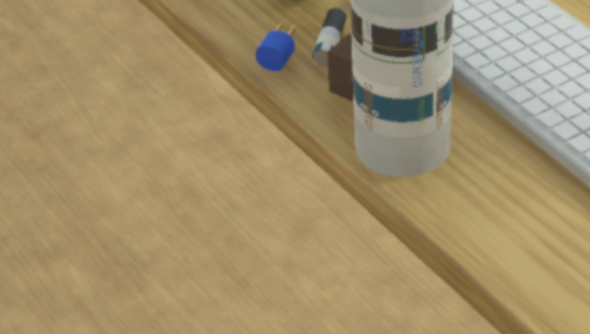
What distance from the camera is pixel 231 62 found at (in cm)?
118.5

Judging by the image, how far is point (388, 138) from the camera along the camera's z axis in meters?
1.035

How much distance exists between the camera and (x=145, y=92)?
8.193 ft

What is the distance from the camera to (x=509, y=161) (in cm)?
106.5

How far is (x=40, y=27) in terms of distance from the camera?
2.672 m

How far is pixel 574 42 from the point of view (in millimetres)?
1157
